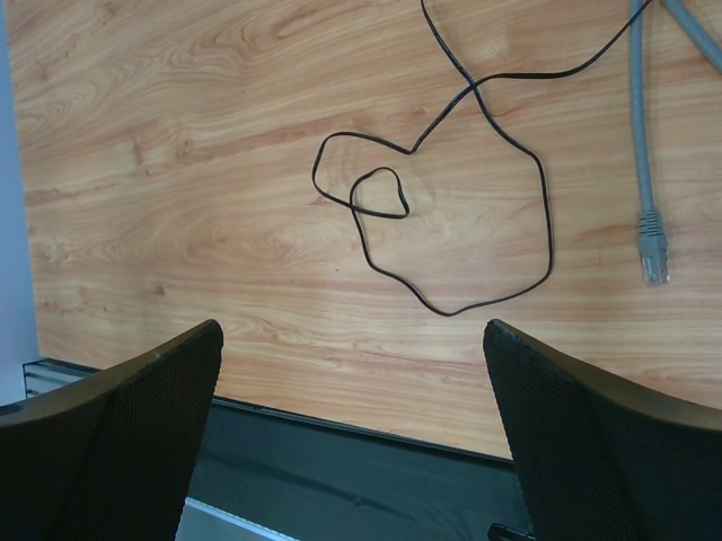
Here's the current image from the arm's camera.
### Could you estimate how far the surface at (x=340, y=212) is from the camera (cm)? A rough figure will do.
37

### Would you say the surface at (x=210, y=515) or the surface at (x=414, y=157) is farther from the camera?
surface at (x=210, y=515)

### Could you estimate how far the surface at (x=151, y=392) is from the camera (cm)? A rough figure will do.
10

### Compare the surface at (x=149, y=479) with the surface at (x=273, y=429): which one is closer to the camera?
surface at (x=149, y=479)

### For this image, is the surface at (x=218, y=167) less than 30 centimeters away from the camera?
No.

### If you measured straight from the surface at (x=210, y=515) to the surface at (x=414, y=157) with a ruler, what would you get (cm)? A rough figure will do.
46

